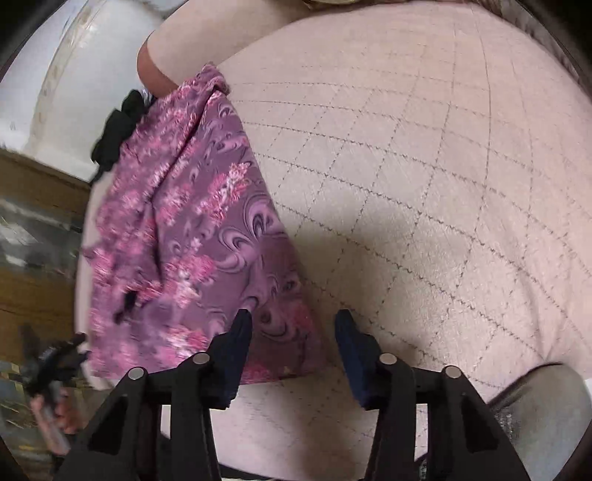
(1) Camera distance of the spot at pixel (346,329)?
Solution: 0.10 metres
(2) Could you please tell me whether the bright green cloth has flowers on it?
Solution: The cloth does have flowers on it, but it is purple and pink rather than bright green.
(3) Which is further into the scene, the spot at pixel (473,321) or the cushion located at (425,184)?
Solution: The cushion located at (425,184)
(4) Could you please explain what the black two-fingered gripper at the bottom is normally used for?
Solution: It is normally used for grasping and picking up objects.
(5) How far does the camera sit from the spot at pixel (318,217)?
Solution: 0.16 metres
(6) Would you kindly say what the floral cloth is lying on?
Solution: On a pale quilted surface.
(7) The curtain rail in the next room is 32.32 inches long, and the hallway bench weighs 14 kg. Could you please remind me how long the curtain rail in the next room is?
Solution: The curtain rail in the next room is 32.32 inches long.
